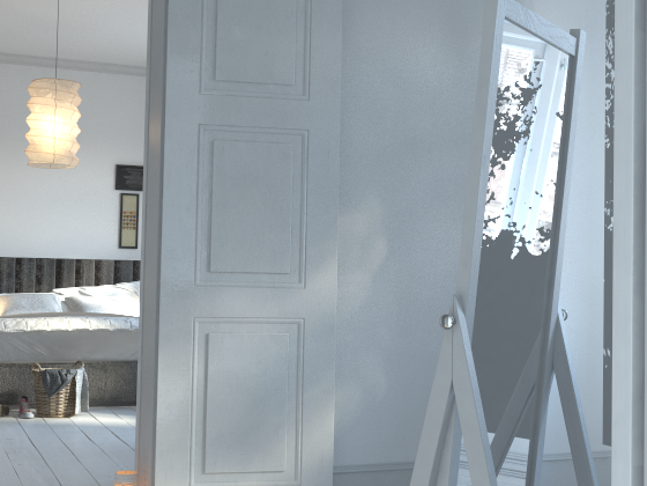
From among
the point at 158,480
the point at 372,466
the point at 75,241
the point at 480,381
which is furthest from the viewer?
the point at 75,241

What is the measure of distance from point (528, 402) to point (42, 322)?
17.6 feet

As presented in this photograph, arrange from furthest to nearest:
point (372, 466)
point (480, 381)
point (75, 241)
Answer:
point (75, 241) → point (372, 466) → point (480, 381)

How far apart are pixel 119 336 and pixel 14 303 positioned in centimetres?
150

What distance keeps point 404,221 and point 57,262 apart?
5482mm

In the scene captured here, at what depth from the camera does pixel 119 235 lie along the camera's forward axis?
369 inches

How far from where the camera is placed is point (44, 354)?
6977mm

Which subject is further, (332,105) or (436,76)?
(436,76)

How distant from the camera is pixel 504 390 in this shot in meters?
2.12

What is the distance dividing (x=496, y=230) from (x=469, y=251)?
132 millimetres

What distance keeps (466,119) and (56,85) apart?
3.04 metres

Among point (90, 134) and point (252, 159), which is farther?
point (90, 134)

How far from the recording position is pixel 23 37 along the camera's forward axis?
834cm

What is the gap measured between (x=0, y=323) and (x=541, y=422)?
5.37 meters

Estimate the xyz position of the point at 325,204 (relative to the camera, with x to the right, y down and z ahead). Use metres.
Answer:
(0.01, -0.15, 3.92)

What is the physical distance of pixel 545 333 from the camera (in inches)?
90.1

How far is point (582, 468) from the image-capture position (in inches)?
89.4

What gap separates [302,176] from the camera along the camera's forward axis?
12.8 ft

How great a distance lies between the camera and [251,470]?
3.83 m

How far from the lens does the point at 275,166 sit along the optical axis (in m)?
3.88

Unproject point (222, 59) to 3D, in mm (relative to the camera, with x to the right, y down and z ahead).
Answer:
(-380, -689, 3850)

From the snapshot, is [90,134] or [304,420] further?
[90,134]

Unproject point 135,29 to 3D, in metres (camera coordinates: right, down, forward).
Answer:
(-1.46, -1.66, 7.97)
